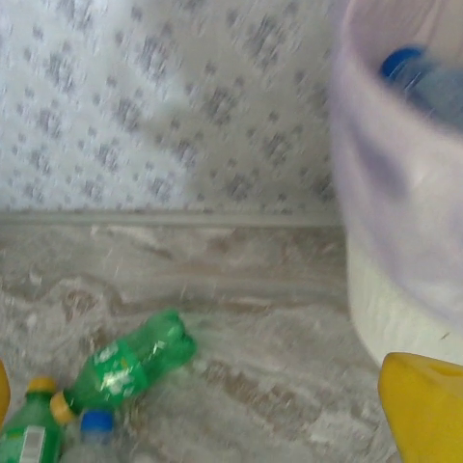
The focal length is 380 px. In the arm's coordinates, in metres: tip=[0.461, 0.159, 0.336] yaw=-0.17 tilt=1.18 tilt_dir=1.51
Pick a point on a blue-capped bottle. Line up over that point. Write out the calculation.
Blue-capped bottle: at (445, 87)
Spot straight below the gripper: below the image
Error right in the image ≈ 0.130 m
Error up in the image ≈ 0.151 m
Image right, in the arm's axes = (cos(yaw), sin(yaw)) = (cos(-0.17), sin(-0.17)) = (0.986, -0.169)
Image up, in the arm's axes = (-sin(yaw), cos(yaw)) = (0.169, 0.986)
Move = error right × image right + error up × image up = 0.130 × (0.986, -0.169) + 0.151 × (0.169, 0.986) = (0.154, 0.127) m
Goal = tip + move = (0.461, 0.159) + (0.154, 0.127) = (0.615, 0.286) m
Distance to move = √(0.154² + 0.127²) = 0.200 m
Lined up already (within 0.02 m)? 0.200 ≥ 0.02, so no
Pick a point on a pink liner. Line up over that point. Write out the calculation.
Pink liner: at (401, 222)
Spot straight below the gripper: below the image
Error right in the image ≈ 0.087 m
Error up in the image ≈ 0.085 m
Image right, in the arm's axes = (cos(yaw), sin(yaw)) = (cos(-0.17), sin(-0.17)) = (0.986, -0.169)
Image up, in the arm's axes = (-sin(yaw), cos(yaw)) = (0.169, 0.986)
Move = error right × image right + error up × image up = 0.087 × (0.986, -0.169) + 0.085 × (0.169, 0.986) = (0.100, 0.069) m
Goal = tip + move = (0.461, 0.159) + (0.100, 0.069) = (0.561, 0.228) m
Distance to move = √(0.100² + 0.069²) = 0.121 m
Lined up already (within 0.02 m)? 0.121 ≥ 0.02, so no
